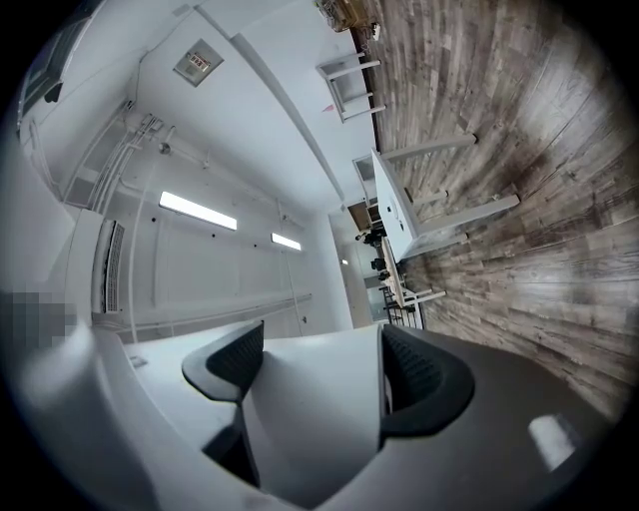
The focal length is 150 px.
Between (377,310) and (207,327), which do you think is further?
(377,310)

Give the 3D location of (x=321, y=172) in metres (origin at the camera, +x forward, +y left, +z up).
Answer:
(3.369, 0.005, 1.912)

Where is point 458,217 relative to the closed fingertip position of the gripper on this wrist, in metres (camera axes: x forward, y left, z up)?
(0.457, -0.652, 0.219)

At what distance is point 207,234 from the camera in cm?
219.1

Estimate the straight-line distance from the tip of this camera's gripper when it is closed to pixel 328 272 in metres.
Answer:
4.863

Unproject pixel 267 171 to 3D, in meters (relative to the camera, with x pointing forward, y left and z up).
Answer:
(2.952, 1.195, 1.759)

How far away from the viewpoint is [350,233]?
6369 millimetres

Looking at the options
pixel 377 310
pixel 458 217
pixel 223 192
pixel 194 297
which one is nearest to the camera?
pixel 458 217

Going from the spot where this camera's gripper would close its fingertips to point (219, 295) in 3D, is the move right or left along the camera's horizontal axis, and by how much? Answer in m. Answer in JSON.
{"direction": "left", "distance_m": 1.695}

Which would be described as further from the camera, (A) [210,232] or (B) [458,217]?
(A) [210,232]

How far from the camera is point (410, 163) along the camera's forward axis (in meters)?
1.784

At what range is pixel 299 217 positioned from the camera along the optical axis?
515.6 centimetres

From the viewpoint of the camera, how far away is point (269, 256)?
3.630m

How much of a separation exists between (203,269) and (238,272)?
712 millimetres

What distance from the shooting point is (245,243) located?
117.08 inches

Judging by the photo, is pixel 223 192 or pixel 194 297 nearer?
pixel 194 297

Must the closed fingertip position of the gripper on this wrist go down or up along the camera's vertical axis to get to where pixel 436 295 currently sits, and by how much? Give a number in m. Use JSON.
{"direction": "down", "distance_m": 0.600}

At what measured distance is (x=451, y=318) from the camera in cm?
172.3

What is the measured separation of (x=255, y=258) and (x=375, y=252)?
468.8cm

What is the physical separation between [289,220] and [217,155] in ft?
8.602

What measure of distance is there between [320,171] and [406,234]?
325.8 cm

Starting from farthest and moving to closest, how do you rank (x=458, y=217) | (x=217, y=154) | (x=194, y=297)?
(x=217, y=154), (x=194, y=297), (x=458, y=217)

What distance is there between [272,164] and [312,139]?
955 millimetres

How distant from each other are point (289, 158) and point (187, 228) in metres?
2.270

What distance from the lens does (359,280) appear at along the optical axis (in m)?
5.926

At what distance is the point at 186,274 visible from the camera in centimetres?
174.3

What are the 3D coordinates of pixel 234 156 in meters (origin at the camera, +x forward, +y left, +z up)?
(2.336, 1.658, 1.809)
